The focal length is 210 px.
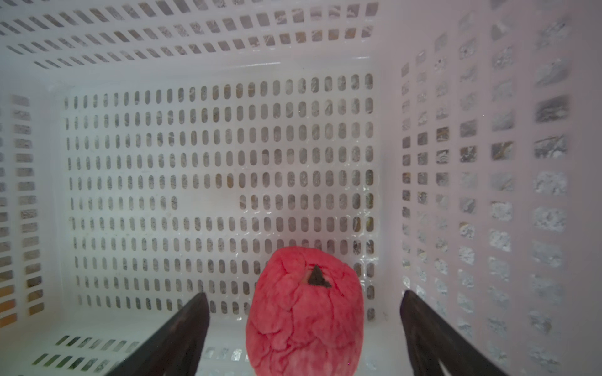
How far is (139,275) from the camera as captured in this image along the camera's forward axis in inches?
7.14

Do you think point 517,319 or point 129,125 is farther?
point 129,125

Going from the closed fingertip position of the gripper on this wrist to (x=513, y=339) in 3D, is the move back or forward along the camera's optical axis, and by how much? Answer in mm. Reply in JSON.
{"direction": "back", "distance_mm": 19}

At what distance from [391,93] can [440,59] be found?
0.046m

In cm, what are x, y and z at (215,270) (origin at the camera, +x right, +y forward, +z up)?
(-7.2, 17.3, -6.7)

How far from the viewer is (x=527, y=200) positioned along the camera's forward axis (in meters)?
0.069

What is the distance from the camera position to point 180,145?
6.74 inches

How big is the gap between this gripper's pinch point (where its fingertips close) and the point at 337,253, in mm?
72

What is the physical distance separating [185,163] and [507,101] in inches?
7.69

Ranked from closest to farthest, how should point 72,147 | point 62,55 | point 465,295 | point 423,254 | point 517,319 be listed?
point 517,319 → point 465,295 → point 423,254 → point 62,55 → point 72,147

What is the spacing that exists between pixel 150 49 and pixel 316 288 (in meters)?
0.182

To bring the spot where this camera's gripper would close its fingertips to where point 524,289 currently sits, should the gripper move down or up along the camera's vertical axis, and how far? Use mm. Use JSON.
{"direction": "up", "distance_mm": 17}

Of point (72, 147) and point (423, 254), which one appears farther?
point (72, 147)

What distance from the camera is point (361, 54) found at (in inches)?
5.99

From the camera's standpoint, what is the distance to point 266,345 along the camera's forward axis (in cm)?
10.2

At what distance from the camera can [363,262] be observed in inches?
6.28

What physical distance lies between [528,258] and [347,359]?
82 millimetres

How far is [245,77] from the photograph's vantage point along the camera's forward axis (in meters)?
0.163

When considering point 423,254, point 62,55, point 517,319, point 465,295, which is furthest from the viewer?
point 62,55

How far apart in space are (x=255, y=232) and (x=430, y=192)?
0.405 ft

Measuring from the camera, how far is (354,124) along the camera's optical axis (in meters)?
0.156

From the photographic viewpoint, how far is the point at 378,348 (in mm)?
162

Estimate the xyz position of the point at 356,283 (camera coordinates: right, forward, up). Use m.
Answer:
(0.030, 0.120, -0.053)

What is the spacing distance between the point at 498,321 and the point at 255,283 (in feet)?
0.482

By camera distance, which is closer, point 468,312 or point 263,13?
point 468,312

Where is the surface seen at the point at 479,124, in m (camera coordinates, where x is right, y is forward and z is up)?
(0.071, 0.085, 0.022)

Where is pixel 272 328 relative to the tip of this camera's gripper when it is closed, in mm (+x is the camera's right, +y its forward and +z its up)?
(-14, 8, -16)
